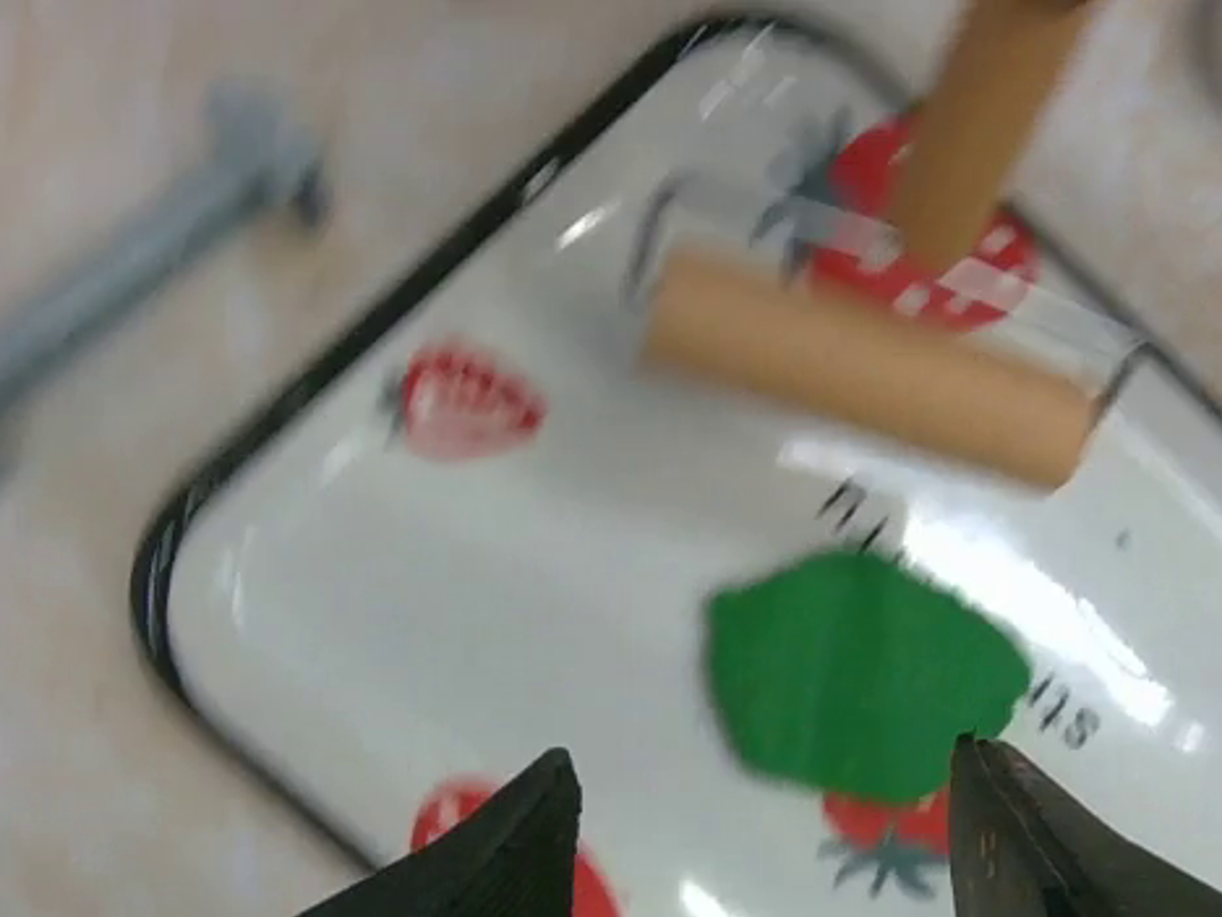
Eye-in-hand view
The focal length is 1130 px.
**If you swept your gaze across the photo from one side edge to the other, which edge, left or right, should you start from to reach the wooden roller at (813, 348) as late as possible?
A) left
B) right**
A

**From which side should air be blown at the wooden roller to move it away from the photo's middle, right or left?
A) left
B) right**
A

